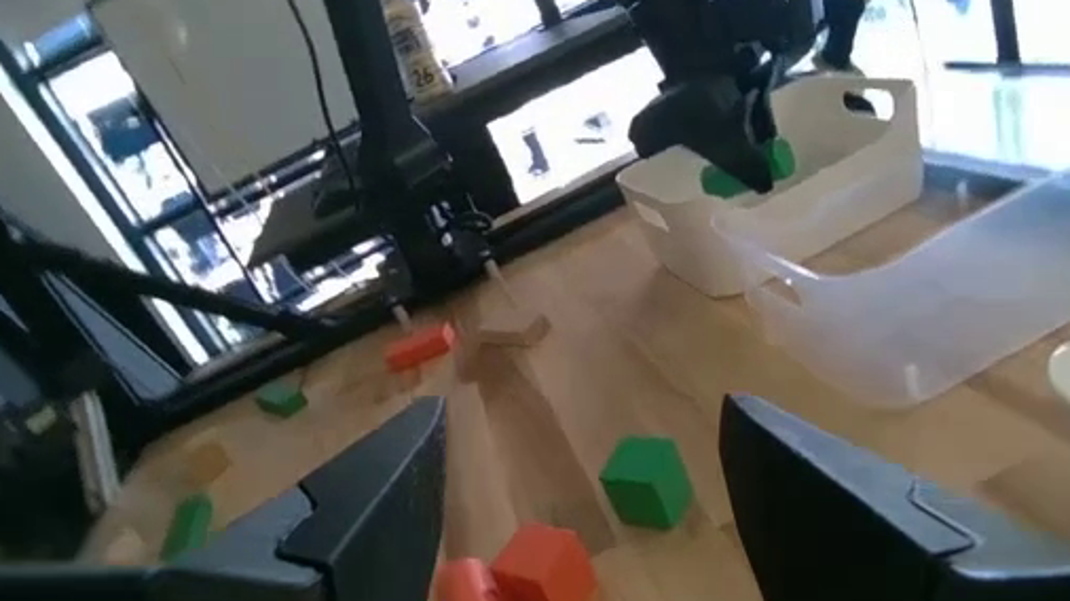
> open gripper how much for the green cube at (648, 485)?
The breadth of the green cube at (648, 485) is about 3.7 cm.
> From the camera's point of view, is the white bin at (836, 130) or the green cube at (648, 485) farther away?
As for the green cube at (648, 485) and the white bin at (836, 130), the farther away is the white bin.
